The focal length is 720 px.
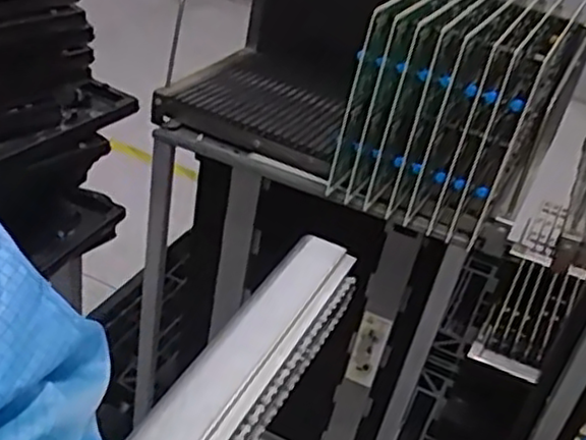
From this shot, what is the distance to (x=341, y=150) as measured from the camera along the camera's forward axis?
27.24 inches

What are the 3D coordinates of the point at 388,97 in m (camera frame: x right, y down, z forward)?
(0.082, -0.107, 0.650)

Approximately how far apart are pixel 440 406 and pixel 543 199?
21.51 inches

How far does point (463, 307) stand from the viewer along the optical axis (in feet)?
5.172

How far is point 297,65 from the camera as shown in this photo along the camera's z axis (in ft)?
2.953

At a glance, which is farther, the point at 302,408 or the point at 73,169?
the point at 302,408

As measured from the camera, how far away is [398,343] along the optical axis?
0.927m

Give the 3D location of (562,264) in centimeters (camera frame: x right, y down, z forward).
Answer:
(24.2, 4.1, 67.5)

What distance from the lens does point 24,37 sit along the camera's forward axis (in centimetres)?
57.6

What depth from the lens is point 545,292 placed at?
1.252m

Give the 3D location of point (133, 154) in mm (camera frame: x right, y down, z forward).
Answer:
(-400, -164, 1798)

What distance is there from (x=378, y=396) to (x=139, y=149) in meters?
1.093

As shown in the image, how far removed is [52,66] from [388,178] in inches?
12.63

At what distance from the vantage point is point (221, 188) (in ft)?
3.005

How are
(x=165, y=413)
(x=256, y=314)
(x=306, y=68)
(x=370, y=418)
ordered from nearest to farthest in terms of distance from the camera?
(x=165, y=413)
(x=256, y=314)
(x=306, y=68)
(x=370, y=418)

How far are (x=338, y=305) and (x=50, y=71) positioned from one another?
12.42 inches

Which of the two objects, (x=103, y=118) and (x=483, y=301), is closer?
(x=103, y=118)

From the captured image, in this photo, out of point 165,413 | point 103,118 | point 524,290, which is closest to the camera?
point 165,413

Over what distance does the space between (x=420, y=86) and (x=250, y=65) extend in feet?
1.035

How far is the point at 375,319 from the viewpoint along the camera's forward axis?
911 millimetres

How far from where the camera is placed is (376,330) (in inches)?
36.08

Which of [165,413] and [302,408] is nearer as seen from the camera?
[165,413]

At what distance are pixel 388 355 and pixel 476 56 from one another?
45.0cm
